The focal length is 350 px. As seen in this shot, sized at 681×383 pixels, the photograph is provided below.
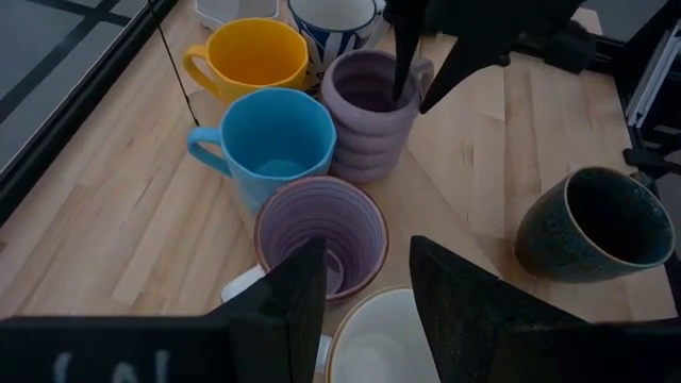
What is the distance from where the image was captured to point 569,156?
492mm

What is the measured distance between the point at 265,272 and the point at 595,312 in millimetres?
381

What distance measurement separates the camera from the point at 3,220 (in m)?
0.34

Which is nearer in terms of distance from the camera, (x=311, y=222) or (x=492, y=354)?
(x=492, y=354)

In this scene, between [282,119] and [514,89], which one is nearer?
[282,119]

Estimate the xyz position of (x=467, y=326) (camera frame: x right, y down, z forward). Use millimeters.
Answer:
(25, 27, 70)

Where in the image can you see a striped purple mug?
(324, 230)

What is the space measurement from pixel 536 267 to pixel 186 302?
358 mm

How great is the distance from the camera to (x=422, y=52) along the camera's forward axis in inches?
22.16

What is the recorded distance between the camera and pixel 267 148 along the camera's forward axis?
12.82 inches

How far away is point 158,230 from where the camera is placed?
1.180 ft

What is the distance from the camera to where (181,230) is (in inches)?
14.28

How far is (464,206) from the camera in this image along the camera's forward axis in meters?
0.42

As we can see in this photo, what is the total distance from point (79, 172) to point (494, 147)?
516mm

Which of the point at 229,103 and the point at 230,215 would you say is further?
the point at 230,215

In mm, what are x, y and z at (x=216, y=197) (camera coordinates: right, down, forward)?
(-142, 2, 387)

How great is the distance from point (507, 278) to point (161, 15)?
60.6cm

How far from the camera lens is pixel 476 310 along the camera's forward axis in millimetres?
66
